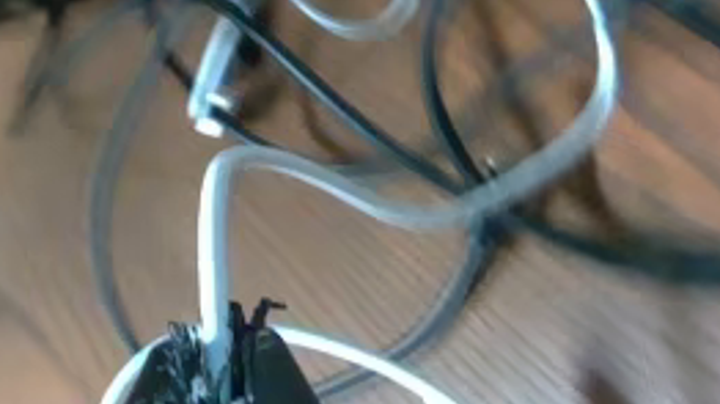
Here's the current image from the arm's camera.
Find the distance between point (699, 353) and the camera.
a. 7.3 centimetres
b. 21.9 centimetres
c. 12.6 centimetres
b. 21.9 centimetres
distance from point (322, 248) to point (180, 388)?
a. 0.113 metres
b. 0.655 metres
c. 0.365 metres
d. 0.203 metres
d. 0.203 metres
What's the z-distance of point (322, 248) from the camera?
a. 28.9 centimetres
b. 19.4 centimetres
a. 28.9 centimetres
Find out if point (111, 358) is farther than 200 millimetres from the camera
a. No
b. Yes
b. Yes
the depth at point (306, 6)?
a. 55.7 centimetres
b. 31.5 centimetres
b. 31.5 centimetres
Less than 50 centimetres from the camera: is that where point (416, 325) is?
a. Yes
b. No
a. Yes
